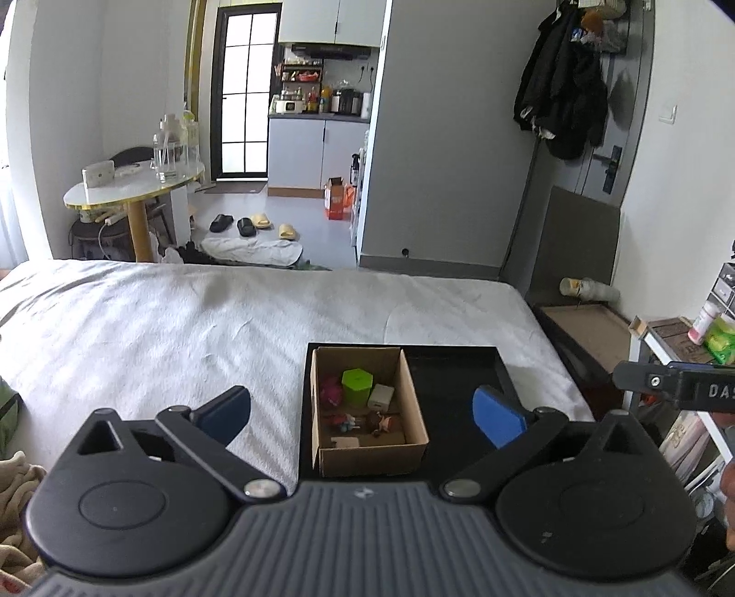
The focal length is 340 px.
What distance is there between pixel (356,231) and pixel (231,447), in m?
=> around 1.862 m
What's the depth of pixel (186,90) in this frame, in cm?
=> around 263.0 cm
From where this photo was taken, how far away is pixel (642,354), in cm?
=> around 57.0 cm
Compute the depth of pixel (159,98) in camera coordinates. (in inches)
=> around 54.5 in
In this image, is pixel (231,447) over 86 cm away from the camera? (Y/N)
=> N
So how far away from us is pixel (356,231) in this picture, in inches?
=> around 87.0 in
